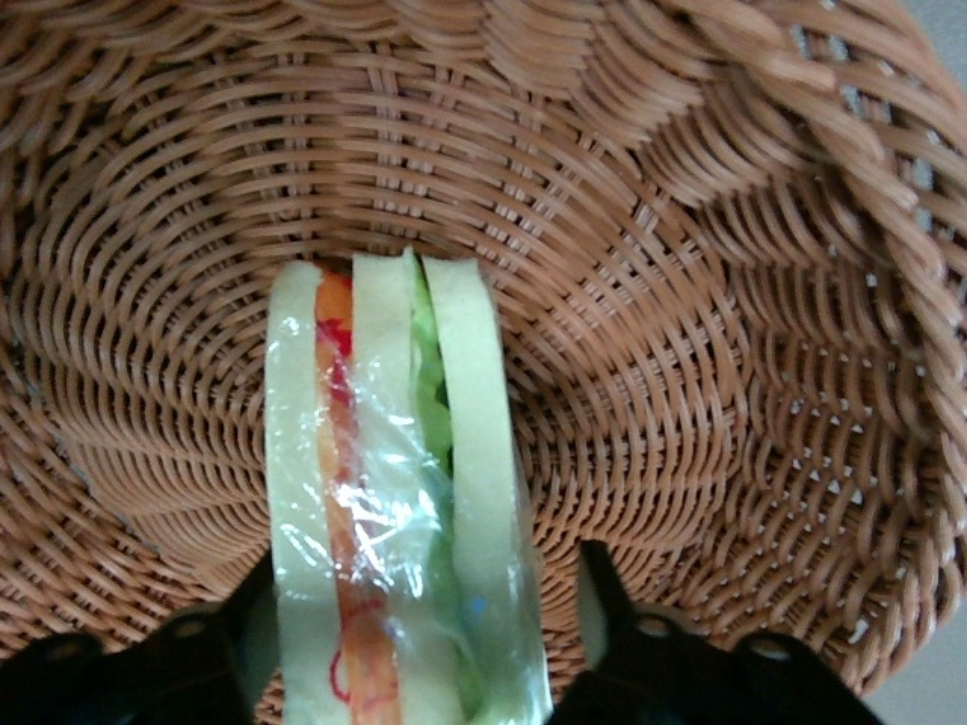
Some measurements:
Is the basket at pixel <710, 378> to the gripper's left or to its right?
right
Work out how much the end effector should move sideways and vertically to point at the wrapped sandwich at pixel <395, 529>. In inches, please. Digits only. Use signs: + is left and down.
[+0.2, -1.2]
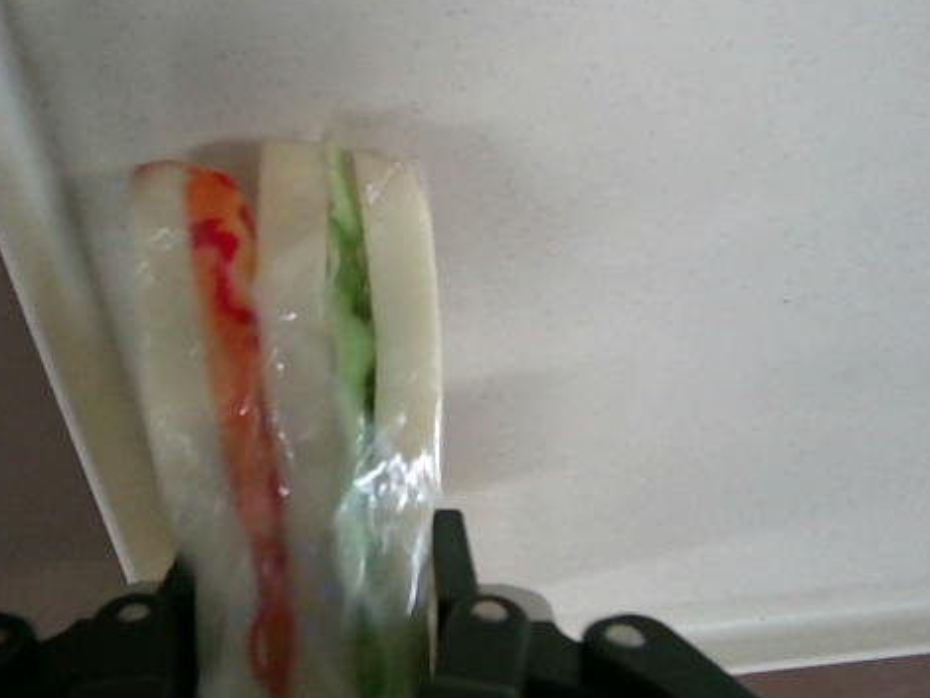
Is the cream tray at pixel <705, 210> to the gripper's left or to its right?
right
